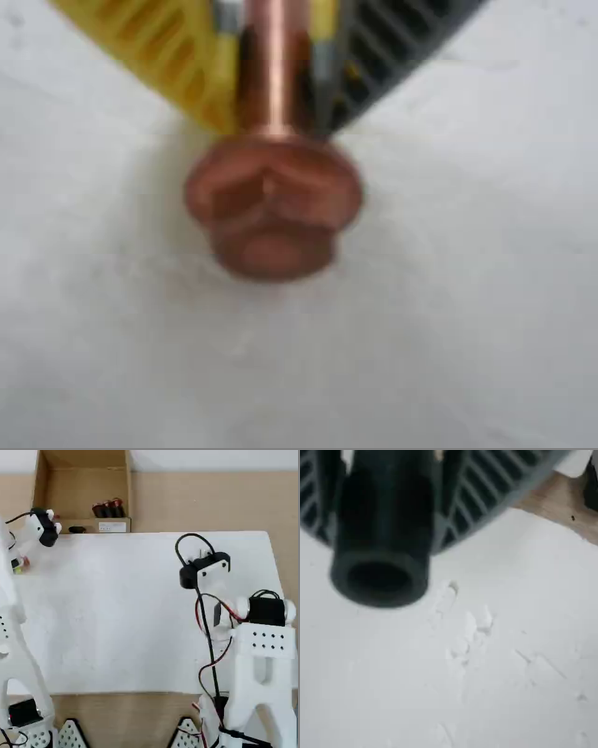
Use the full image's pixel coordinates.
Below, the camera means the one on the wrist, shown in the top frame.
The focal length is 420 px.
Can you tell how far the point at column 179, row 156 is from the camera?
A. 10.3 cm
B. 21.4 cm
A
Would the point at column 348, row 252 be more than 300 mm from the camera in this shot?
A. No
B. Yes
A
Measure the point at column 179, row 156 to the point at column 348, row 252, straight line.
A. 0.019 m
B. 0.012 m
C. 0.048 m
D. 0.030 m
C
